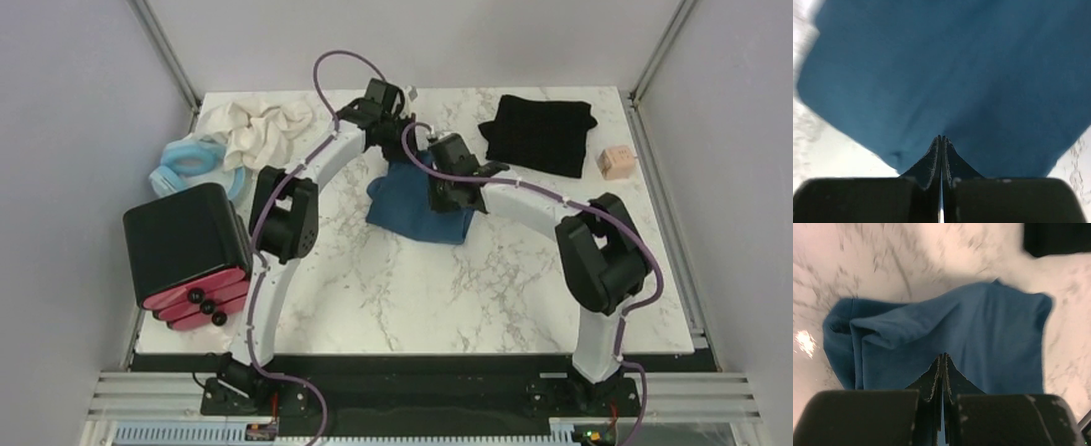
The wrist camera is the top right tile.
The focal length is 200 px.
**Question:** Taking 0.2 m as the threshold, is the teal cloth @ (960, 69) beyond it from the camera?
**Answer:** Nope.

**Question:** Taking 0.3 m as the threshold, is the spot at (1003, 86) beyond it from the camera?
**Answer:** Nope.

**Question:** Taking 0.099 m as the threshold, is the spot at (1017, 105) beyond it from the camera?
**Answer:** Yep.

